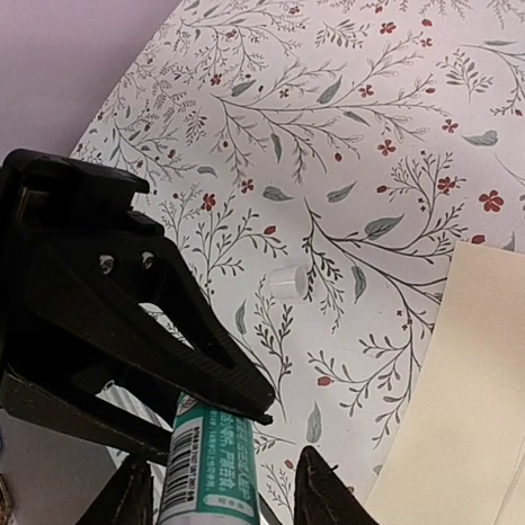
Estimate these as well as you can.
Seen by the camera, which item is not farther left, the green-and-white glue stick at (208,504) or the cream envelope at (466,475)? the cream envelope
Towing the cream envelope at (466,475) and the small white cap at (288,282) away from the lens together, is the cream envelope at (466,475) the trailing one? yes
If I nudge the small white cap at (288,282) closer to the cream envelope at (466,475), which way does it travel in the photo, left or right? right
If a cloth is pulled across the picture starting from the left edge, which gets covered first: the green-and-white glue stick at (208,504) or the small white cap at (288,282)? the green-and-white glue stick
